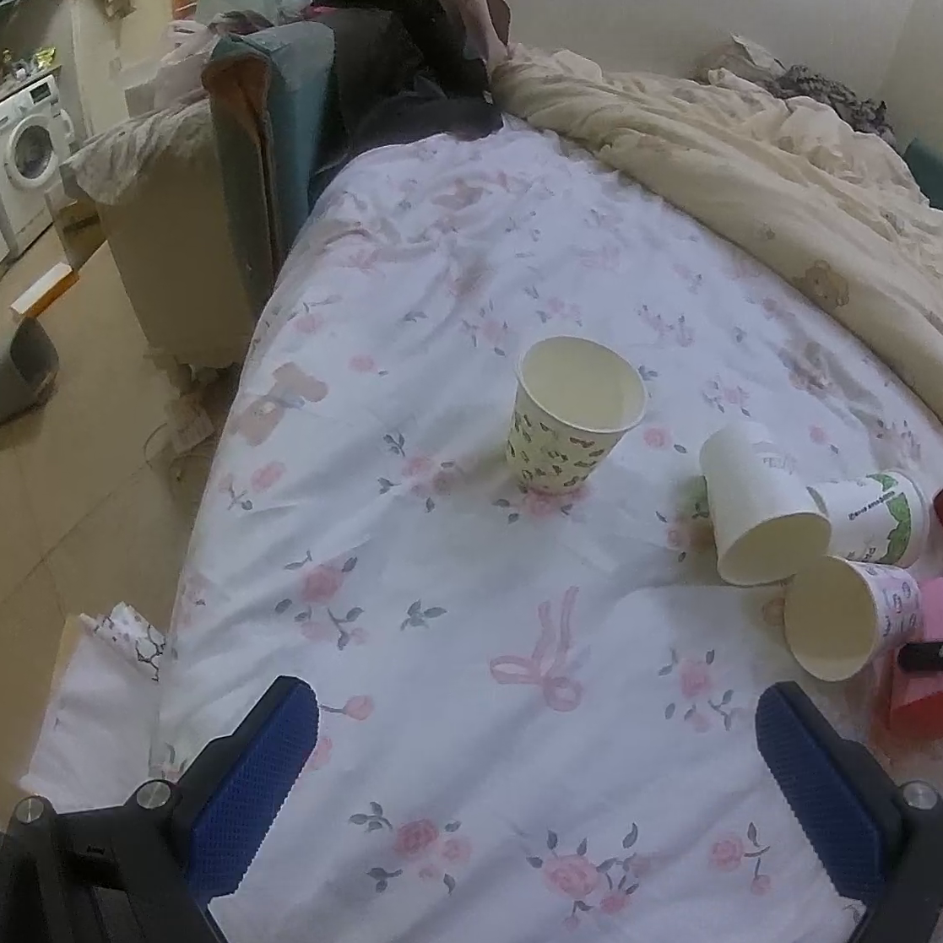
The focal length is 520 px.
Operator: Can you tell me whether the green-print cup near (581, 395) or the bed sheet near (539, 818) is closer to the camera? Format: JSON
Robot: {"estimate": "bed sheet"}
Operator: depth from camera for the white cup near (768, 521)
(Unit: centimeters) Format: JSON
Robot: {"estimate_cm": 24.4}
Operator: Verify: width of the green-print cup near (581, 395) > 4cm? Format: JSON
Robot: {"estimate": true}
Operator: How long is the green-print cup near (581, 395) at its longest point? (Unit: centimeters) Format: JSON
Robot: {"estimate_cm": 8.6}
